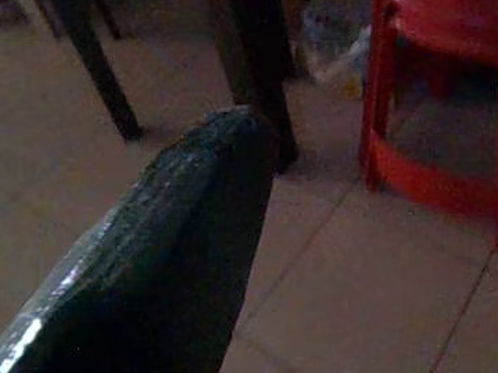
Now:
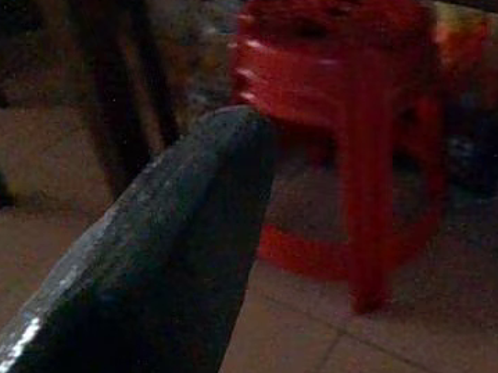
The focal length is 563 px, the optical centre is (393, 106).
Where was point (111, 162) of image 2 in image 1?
[245, 94]
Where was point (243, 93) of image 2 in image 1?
[393, 21]
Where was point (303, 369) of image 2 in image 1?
[448, 304]
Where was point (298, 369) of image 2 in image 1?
[444, 304]
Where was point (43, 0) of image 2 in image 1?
out of view
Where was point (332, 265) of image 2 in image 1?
[478, 202]
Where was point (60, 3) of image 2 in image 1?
out of view
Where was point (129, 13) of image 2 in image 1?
out of view
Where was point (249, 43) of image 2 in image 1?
out of view
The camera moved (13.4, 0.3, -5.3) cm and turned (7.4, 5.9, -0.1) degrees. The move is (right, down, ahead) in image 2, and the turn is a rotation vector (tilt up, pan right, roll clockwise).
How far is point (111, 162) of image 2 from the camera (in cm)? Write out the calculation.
Match in image 1: (245, 94)
Lens distortion: small
With the camera's turn undone = (245, 94) rotated by (-7.4, -5.9, 0.1) degrees = (180, 168)
Disparity in x = 180 - 111 = 69 px
Pixels from centre = 180 - 393 = -213 px
Depth = (focal length × move right - pixels from centre × move ahead) / disparity = (563 × 13.4 - (-213) × (-5.3)) / 69 = (7544.2 - 1128.9) / 69 = 6415.3 / 69 = 93.0 cm
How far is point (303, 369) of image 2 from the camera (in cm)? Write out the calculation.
Match in image 1: (448, 304)
Lens distortion: small
With the camera's turn undone = (448, 304) rotated by (-7.4, -5.9, 0.1) degrees = (391, 389)
Disparity in x = 391 - 303 = 88 px
Pixels from centre = 391 - 393 = -2 px
Depth = (focal length × move right - pixels from centre × move ahead) / disparity = (563 × 13.4 - (-2) × (-5.3)) / 88 = (7544.2 - 10.6) / 88 = 7533.6 / 88 = 85.6 cm
